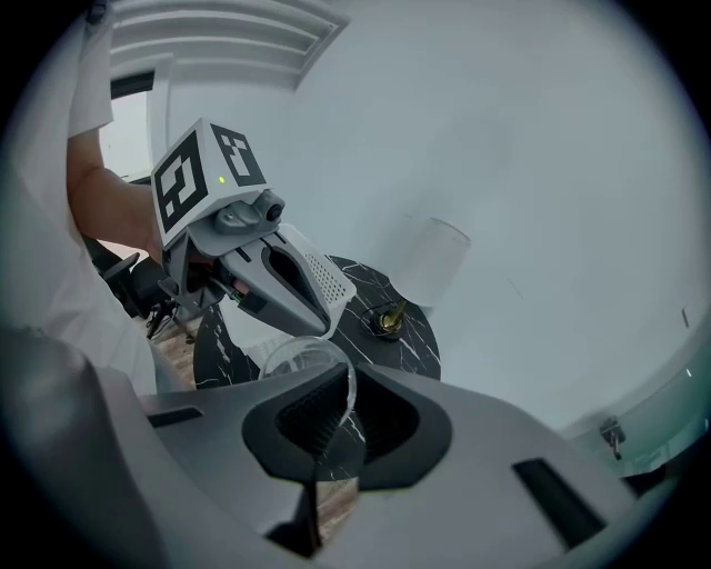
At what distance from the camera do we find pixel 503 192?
0.365 meters

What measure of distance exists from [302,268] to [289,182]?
1253 millimetres

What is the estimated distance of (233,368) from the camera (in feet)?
1.126

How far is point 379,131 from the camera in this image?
0.570 metres

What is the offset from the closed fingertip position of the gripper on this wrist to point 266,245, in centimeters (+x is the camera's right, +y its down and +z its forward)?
(-7.7, -8.8, 3.5)

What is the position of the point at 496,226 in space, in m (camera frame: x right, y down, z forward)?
(0.423, -0.172, 0.414)

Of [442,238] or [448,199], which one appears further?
[448,199]

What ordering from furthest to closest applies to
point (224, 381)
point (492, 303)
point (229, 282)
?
point (492, 303), point (224, 381), point (229, 282)

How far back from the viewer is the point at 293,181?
1.052 metres

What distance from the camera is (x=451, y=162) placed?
0.444m

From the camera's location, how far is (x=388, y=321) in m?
0.537

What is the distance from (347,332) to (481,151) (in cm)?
70.9

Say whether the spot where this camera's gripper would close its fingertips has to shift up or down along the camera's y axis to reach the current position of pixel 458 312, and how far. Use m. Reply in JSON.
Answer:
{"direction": "down", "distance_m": 0.062}

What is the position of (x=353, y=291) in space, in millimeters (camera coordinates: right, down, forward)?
(-8, 20, 358)

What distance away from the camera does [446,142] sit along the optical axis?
1.400 ft

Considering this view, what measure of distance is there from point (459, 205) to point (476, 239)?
12.6cm

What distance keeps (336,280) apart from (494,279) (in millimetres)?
505

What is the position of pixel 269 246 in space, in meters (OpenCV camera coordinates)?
(-0.081, -0.034, 0.143)

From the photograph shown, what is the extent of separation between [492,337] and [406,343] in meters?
0.329

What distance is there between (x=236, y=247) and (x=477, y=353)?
0.779 meters

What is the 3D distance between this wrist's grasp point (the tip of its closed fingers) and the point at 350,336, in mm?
423

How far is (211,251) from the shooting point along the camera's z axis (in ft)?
0.291

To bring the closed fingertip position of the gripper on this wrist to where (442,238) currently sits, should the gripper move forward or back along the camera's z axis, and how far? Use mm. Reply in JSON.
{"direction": "forward", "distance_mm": 212}

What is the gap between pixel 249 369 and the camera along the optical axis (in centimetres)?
35.6

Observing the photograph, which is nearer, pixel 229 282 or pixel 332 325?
pixel 229 282

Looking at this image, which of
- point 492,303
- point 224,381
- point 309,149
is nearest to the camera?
point 224,381

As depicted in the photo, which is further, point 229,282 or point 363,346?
point 363,346
